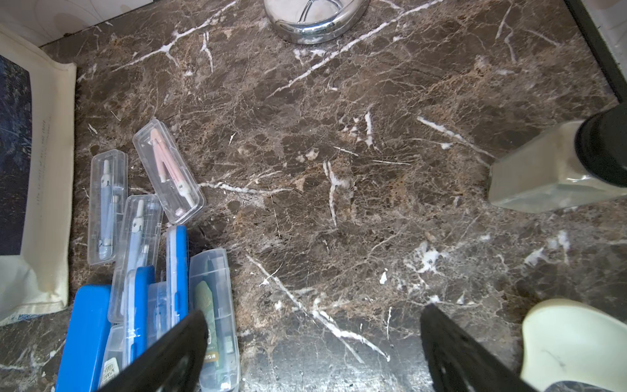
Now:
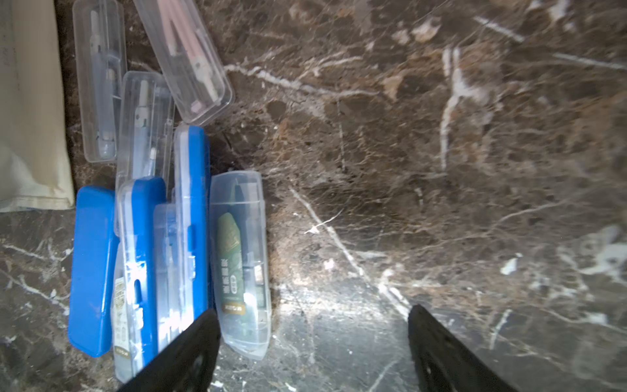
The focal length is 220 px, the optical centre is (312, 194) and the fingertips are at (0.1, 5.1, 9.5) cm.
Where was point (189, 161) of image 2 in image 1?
[176, 248]
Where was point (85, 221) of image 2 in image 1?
[81, 313]
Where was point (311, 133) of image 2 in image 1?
[257, 217]
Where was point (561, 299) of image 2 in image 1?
[414, 292]
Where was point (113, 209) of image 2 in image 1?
[109, 298]
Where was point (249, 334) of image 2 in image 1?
[222, 379]
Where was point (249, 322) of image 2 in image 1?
[222, 367]
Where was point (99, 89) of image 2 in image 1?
[105, 210]
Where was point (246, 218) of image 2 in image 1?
[216, 282]
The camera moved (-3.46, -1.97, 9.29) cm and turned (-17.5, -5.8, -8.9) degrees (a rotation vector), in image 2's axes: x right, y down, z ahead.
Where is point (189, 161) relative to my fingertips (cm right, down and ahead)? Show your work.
Same point in image 1: (176, 248)
Lens distortion: small
With the camera's turn undone = (176, 248) rotated by (17.5, 5.8, 8.9) degrees = (205, 160)
Disparity in x = 205 - 189 = 16 px
Pixels from centre = 205 - 312 = -107 px
Depth = (focal length * move right - pixels from centre * move ahead) / disparity = (220 * (-3.46) - (-107) * 9.29) / 16 = (-761.2 - (-994.03)) / 16 = 232.83 / 16 = 14.6 cm
Right of the camera: about -8.2 cm
Down from the camera: about -2.0 cm
From the fingertips = (right, down, depth) - fingertips = (-8.2, -2.0, 14.6) - (0.1, 5.1, 9.5) = (-8.3, -7.1, 5.1) cm
Would the fingertips close on that exact spot? no
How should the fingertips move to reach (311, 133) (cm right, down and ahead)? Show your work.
Same point in image 1: (257, 217)
Lens distortion: small
With the camera's turn undone = (257, 217) rotated by (17.5, 5.8, 8.9) degrees = (282, 142)
Disparity in x = 282 - 311 = -29 px
Pixels from centre = 282 - 312 = -30 px
Depth = (focal length * move right - pixels from centre * move ahead) / disparity = (220 * (-3.46) - (-30) * 9.29) / (-29) = (-761.2 - (-278.7)) / (-29) = -482.5 / (-29) = 16.6 cm
Right of the camera: about 0.0 cm
Down from the camera: about -4.3 cm
From the fingertips = (right, down, depth) - fingertips = (0.0, -4.3, 16.6) - (0.1, 5.1, 9.5) = (-0.1, -9.4, 7.1) cm
Would the fingertips close on that exact spot? no
